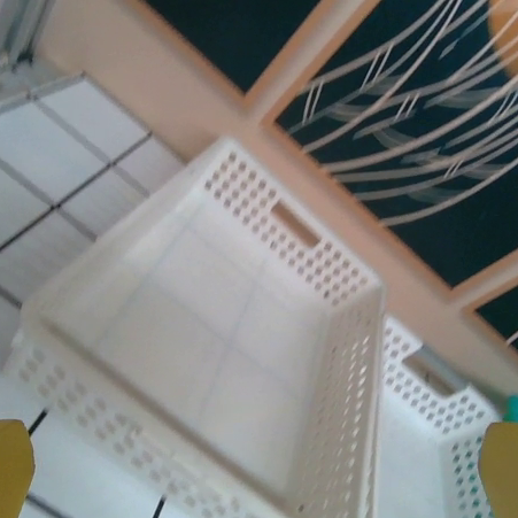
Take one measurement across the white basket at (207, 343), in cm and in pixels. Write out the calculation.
Physical size ≈ 25.6 cm
Edges: (101, 239), (371, 484)
Size in the image = sqrt((371 - 101)^2 + (484 - 239)^2) = 365 px
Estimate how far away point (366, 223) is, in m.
0.55
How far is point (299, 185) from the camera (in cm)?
54.4
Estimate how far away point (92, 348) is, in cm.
33.7
